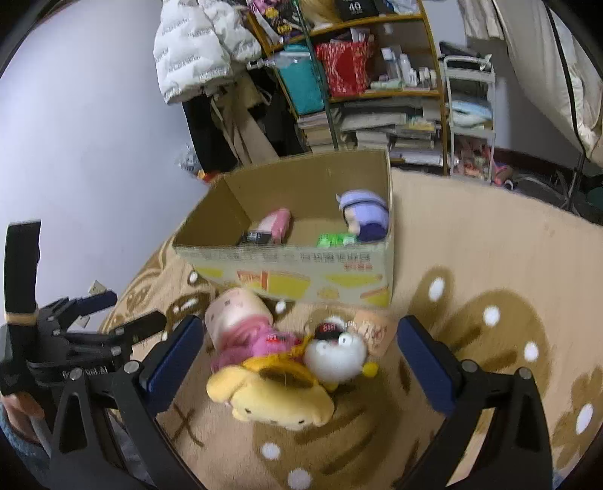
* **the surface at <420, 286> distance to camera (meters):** 0.236
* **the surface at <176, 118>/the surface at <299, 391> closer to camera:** surface at <299, 391>
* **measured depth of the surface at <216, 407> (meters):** 0.222
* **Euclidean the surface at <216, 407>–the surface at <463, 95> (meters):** 1.216
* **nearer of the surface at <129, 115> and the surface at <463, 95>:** surface at <463, 95>
